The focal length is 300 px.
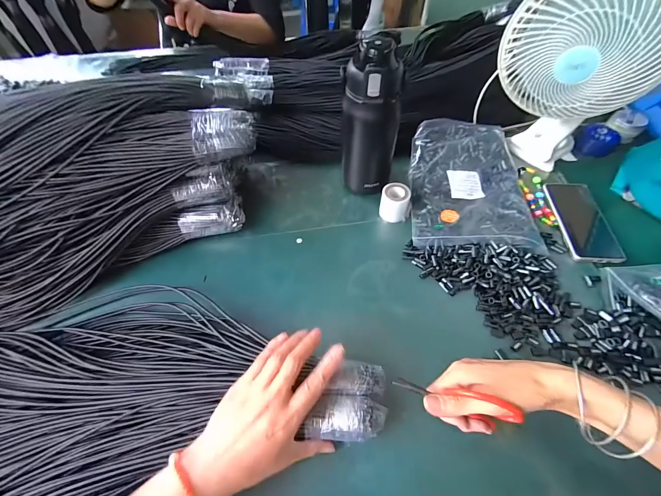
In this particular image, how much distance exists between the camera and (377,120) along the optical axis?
0.44 metres

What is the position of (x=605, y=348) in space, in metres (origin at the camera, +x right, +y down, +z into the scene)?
(0.352, 0.128, 0.379)

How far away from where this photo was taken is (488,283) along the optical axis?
1.411 ft

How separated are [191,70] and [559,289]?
1084mm

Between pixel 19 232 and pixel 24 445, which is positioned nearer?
pixel 24 445

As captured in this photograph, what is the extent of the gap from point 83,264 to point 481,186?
656 mm

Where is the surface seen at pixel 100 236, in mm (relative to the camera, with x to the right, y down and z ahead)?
(-332, -17, 428)

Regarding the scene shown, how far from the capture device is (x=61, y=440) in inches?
12.79

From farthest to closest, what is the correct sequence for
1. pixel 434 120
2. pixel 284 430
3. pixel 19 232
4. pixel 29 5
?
pixel 29 5
pixel 434 120
pixel 19 232
pixel 284 430

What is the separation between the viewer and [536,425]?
1.128 feet

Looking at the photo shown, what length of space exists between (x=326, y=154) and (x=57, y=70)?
896 mm

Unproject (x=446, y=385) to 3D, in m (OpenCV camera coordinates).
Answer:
(0.119, 0.142, 0.307)

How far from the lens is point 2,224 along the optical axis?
0.38 m

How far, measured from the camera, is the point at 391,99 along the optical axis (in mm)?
411

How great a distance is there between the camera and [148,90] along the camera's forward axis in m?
0.43

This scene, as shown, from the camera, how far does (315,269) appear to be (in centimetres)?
46.6

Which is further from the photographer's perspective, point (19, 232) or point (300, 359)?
point (19, 232)

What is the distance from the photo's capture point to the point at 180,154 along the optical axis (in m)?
0.42

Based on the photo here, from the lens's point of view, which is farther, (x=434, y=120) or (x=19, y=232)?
(x=434, y=120)

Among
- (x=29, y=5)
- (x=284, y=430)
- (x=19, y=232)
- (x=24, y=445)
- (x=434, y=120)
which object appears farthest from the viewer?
(x=29, y=5)

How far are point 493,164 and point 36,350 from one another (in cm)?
76.6

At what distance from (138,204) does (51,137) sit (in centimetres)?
12.8

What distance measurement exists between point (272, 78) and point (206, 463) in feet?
2.09
